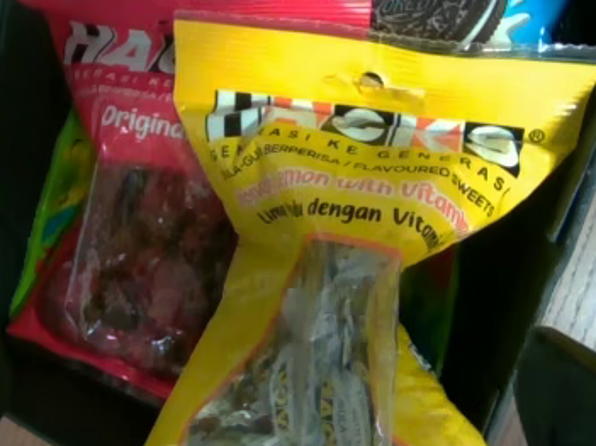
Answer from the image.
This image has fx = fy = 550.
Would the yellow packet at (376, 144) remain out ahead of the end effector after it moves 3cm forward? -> Yes
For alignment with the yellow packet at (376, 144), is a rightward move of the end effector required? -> Yes
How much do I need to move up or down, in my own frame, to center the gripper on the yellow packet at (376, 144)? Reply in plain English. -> You need 1.4cm up.
